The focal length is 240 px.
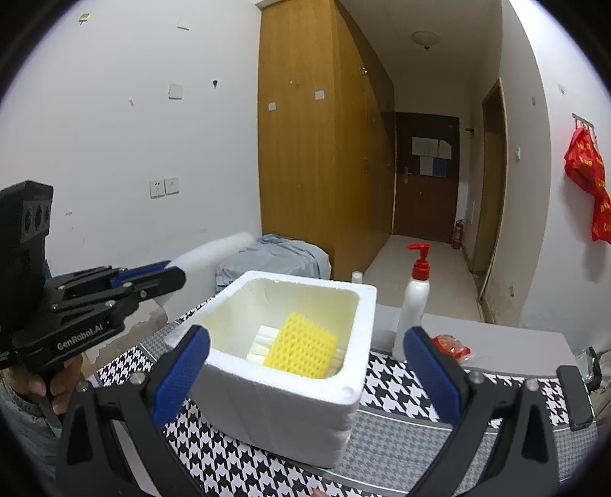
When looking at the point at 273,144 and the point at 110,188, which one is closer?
the point at 110,188

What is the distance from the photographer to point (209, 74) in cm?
96.9

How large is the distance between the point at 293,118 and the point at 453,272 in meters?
2.324

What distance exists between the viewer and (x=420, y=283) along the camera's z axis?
1.030ft

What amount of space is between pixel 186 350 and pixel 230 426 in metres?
0.196

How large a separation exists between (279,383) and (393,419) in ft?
0.707

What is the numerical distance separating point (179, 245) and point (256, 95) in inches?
45.90

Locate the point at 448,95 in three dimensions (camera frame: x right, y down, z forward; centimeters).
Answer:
(220.2, -254.5, 242.0)

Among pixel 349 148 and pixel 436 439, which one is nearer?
pixel 436 439

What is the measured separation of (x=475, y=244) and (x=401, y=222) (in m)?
1.516

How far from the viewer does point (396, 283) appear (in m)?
2.178

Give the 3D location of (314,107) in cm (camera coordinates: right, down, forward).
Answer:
(5.4, -93.8, 122.2)

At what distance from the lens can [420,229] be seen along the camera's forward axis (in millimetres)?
3479

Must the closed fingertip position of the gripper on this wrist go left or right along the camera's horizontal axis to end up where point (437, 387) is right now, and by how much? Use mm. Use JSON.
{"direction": "right", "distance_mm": 51}

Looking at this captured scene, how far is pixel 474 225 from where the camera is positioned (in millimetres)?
2370

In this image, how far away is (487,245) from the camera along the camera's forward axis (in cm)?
205.5

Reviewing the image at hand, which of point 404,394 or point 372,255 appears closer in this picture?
point 404,394

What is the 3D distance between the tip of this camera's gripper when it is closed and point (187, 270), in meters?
0.107

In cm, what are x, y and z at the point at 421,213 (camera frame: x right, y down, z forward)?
(184.7, -74.9, 339.6)

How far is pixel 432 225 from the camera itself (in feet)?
11.020

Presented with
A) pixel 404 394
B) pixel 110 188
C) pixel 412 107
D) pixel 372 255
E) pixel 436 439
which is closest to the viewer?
pixel 436 439

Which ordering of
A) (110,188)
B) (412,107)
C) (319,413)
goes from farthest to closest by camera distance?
1. (412,107)
2. (110,188)
3. (319,413)

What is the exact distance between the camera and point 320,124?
1.249 meters

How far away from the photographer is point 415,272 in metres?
0.321

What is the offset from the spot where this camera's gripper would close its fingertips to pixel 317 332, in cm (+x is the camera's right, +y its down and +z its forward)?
(1.2, 4.8, 13.6)

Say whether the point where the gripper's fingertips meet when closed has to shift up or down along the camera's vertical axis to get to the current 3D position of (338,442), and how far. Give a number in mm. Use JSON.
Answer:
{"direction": "down", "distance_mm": 118}

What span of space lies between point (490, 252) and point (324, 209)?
2069 millimetres
